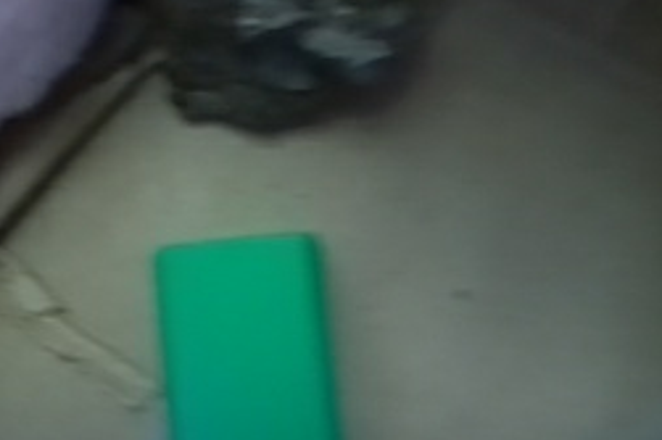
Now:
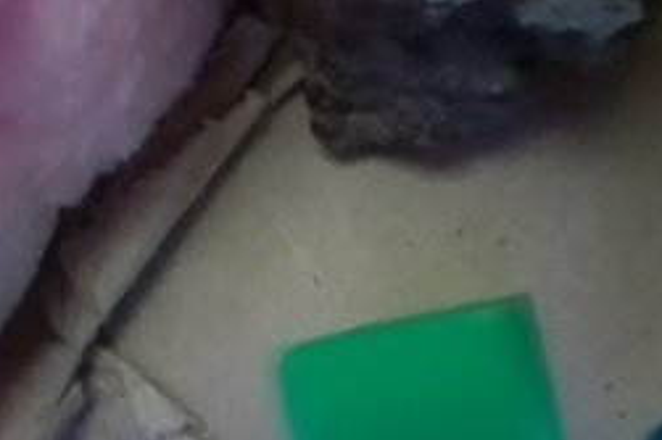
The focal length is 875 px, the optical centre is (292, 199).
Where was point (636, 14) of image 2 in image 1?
[385, 51]
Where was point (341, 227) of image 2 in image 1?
[185, 173]
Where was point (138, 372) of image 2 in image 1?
[21, 266]
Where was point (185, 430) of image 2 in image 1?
[54, 312]
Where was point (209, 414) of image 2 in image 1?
[73, 302]
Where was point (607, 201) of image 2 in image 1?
[378, 173]
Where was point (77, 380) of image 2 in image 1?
out of view
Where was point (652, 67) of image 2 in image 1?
[423, 79]
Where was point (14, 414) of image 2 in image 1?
out of view
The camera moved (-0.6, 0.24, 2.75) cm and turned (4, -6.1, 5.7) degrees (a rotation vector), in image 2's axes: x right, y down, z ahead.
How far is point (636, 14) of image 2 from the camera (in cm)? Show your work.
Same point in image 1: (385, 51)
Lens distortion: small
Corrected for the turn = (385, 51) rotated by (-4, 6.1, -5.7) degrees = (467, 98)
Disparity in x = 467 - 636 = -169 px
Pixels from centre = 467 - 292 = 175 px
Depth = (focal length · move right - pixels from centre · move ahead) / disparity = (875 · (-0.6) - 175 · 2.75) / (-169) = (-525 - 481.25) / (-169) = -1006.25 / (-169) = 6.0 cm
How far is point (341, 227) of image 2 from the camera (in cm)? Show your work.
Same point in image 1: (185, 173)
Lens distortion: small
Corrected for the turn = (185, 173) rotated by (-4, 6.1, -5.7) degrees = (280, 240)
Disparity in x = 280 - 341 = -61 px
Pixels from centre = 280 - 292 = -12 px
Depth = (focal length · move right - pixels from centre · move ahead) / disparity = (875 · (-0.6) - (-12) · 2.75) / (-61) = (-525 - (-33)) / (-61) = -492 / (-61) = 8.1 cm
